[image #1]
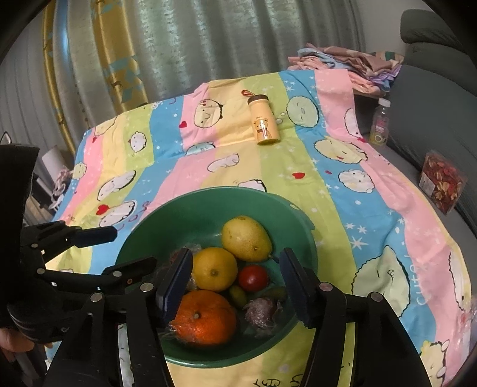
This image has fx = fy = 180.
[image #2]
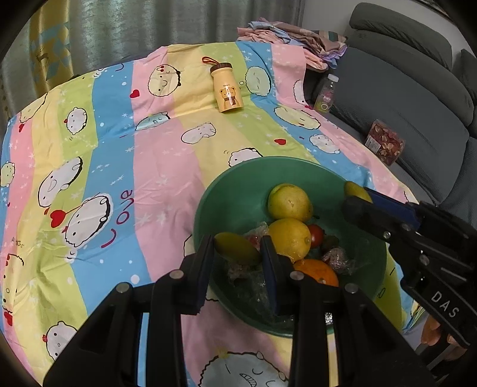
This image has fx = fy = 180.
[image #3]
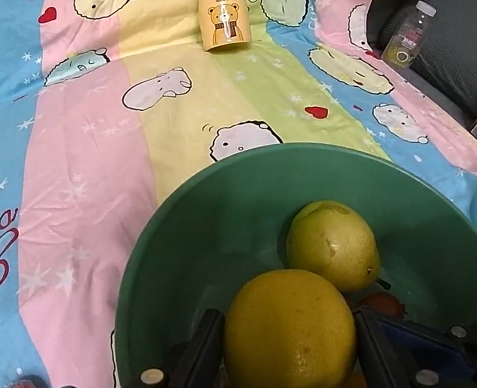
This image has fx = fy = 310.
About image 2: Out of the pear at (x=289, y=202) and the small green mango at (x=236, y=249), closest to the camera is the small green mango.
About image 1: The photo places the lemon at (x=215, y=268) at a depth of 176 millimetres.
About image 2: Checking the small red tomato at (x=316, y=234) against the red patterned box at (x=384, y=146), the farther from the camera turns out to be the red patterned box.
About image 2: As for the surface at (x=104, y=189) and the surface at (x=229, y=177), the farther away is the surface at (x=104, y=189).
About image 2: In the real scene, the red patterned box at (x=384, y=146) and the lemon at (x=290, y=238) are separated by 498 millimetres, point to point.
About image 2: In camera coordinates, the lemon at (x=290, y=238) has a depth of 180 millimetres.
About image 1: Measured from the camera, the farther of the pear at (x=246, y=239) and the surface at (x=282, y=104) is the surface at (x=282, y=104).
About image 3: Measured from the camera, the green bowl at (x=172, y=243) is 139 millimetres away.
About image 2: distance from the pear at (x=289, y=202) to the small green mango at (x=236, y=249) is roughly 123 millimetres
